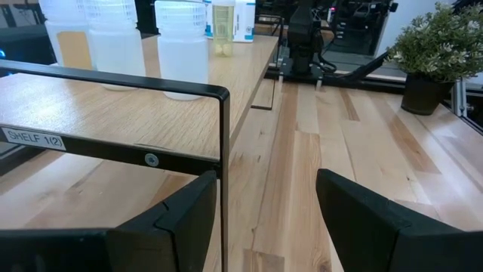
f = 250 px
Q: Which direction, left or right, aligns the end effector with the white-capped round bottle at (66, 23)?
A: To reach the white-capped round bottle at (66, 23), the hand has to go left.
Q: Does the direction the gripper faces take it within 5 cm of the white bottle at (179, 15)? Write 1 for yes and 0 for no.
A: 0
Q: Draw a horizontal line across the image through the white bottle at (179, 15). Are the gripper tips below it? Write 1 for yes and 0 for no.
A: 1.
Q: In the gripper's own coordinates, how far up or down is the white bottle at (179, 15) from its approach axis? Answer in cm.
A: The TCP, moving up or down in the gripper frame to center on the white bottle at (179, 15), needs to go 7.5 cm up.
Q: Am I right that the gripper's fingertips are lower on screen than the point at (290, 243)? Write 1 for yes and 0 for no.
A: 0.
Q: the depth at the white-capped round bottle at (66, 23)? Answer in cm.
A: Seen from the camera, the white-capped round bottle at (66, 23) lies at a depth of 18.2 cm.
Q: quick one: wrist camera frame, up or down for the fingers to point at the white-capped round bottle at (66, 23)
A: Per the wrist feed, pointing the jaws at the white-capped round bottle at (66, 23) needs a move up.
